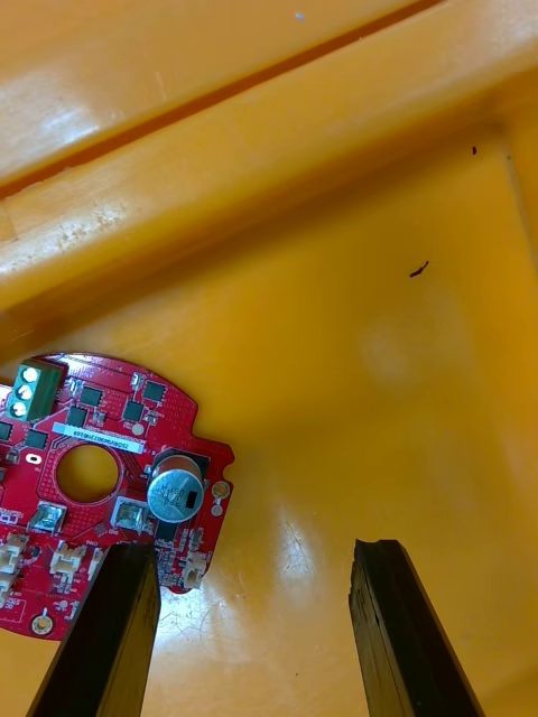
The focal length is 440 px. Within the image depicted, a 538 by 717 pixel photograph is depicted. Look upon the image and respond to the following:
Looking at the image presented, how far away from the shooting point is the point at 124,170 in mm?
69

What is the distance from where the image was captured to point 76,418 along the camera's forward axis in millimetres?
135

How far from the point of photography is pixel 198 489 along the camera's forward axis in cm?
12.6

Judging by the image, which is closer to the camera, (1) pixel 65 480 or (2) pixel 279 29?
(2) pixel 279 29

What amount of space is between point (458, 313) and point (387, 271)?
0.031 metres

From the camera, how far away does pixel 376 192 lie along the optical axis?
0.455 ft

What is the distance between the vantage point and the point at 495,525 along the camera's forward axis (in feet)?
0.565

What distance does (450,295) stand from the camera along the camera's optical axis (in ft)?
0.491

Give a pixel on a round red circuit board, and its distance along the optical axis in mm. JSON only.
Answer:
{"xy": [100, 482], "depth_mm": 141}

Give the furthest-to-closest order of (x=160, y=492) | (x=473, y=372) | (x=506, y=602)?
1. (x=506, y=602)
2. (x=473, y=372)
3. (x=160, y=492)

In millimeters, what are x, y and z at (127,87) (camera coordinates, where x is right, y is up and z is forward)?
(-20, 39, 66)

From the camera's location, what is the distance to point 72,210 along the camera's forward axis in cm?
6.9

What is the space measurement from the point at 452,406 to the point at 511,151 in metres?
0.087

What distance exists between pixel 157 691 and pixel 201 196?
0.186 meters

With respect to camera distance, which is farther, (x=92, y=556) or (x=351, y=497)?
(x=351, y=497)

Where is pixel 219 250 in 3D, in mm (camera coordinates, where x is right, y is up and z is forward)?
(-12, 30, 135)

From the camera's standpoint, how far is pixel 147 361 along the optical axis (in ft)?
0.458

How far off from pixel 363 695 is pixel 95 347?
0.178 m
